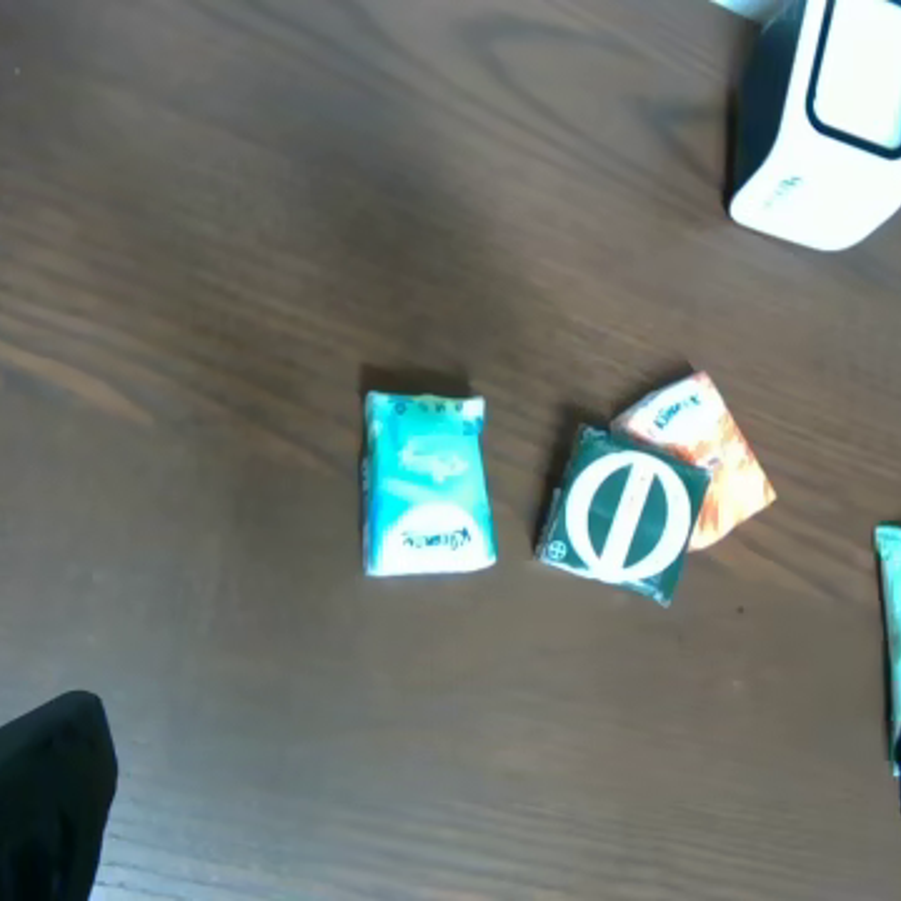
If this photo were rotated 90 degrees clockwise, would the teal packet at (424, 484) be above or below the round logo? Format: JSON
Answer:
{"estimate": "above"}
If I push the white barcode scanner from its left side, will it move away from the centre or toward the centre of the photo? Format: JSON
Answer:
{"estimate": "away from the centre"}
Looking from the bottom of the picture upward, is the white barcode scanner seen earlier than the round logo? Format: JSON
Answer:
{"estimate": "no"}
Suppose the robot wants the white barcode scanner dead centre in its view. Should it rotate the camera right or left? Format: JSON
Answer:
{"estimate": "right"}
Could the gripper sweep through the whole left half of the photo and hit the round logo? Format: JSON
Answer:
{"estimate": "no"}
